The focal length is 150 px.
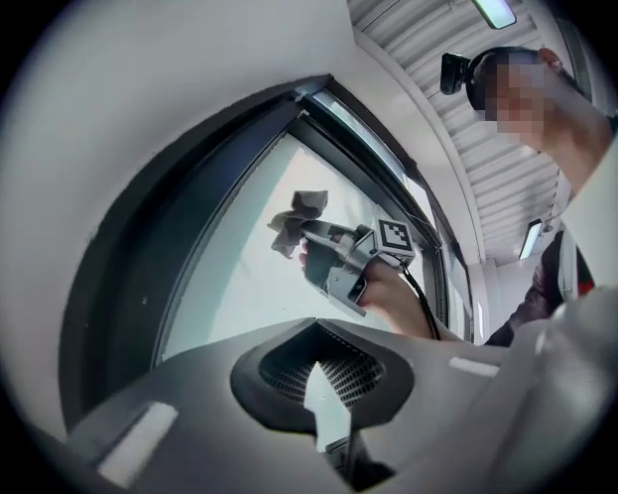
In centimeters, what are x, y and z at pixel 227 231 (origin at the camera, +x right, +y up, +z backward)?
(-12.9, 2.4, -22.1)

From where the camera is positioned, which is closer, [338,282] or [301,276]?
[338,282]

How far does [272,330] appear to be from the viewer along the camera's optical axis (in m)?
0.084

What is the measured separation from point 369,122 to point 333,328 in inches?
53.99

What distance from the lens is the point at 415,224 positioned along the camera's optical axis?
1.688 feet

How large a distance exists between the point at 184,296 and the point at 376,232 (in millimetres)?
282

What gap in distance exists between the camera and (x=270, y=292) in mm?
233

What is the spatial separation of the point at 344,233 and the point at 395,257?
0.081 metres

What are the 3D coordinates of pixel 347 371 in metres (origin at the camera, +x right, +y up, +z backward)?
(0.022, -0.073, -0.072)

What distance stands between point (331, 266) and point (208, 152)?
0.783 ft

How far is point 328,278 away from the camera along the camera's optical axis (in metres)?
0.198

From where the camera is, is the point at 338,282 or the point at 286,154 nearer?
the point at 338,282

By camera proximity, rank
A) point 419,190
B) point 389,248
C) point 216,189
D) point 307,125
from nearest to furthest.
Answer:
point 216,189 → point 389,248 → point 307,125 → point 419,190

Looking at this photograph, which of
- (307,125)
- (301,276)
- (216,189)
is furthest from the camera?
(307,125)

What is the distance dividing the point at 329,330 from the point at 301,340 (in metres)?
0.019

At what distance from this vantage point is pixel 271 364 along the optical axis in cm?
6.2

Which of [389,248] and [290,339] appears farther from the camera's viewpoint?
[389,248]

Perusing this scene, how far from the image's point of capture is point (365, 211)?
1.507 ft

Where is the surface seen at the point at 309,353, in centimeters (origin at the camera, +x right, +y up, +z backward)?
(0.0, -7.5, -9.3)

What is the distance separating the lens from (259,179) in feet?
0.915

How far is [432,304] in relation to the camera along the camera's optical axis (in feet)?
1.738

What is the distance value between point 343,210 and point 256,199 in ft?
0.767

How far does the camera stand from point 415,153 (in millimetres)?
996
